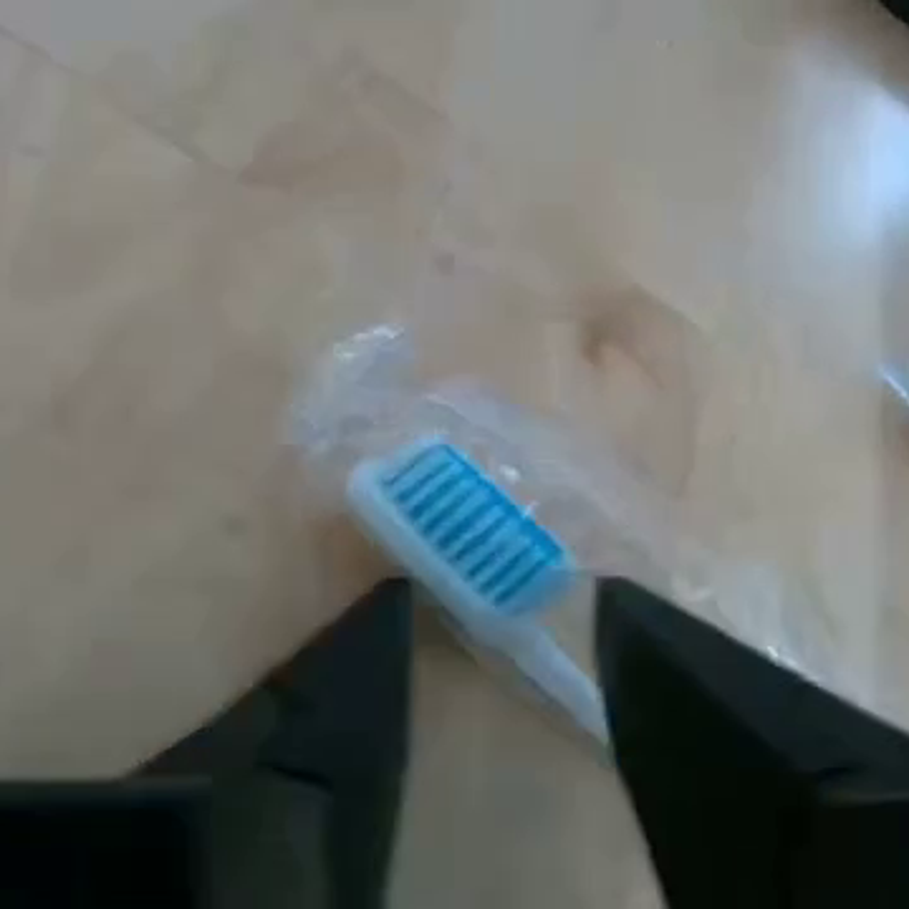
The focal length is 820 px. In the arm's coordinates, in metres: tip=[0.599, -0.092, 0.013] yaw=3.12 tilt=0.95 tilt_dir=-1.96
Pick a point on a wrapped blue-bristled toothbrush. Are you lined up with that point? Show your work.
Wrapped blue-bristled toothbrush: at (465, 536)
Going straight down, the gripper lands at: (496, 605)
Offset right in the image ≈ -0.005 m
Offset up in the image ≈ 0.009 m
Image right, in the arm's axes = (cos(yaw), sin(yaw)) = (cos(3.12), sin(3.12)) = (-1.000, 0.022)
Image up, in the arm's axes = (-sin(yaw), cos(yaw)) = (-0.022, -1.000)
Move = offset right * image right + offset up * image up = -0.005 * (-1.000, 0.022) + 0.009 * (-0.022, -1.000) = (0.005, -0.009) m
New position = tip + move = (0.599, -0.092) + (0.005, -0.009) = (0.604, -0.101) m
Distance to move = sqrt(0.005^2 + (-0.009)^2) = 0.010 m
Lined up (within 0.02 m)? 0.010 < 0.02, so yes
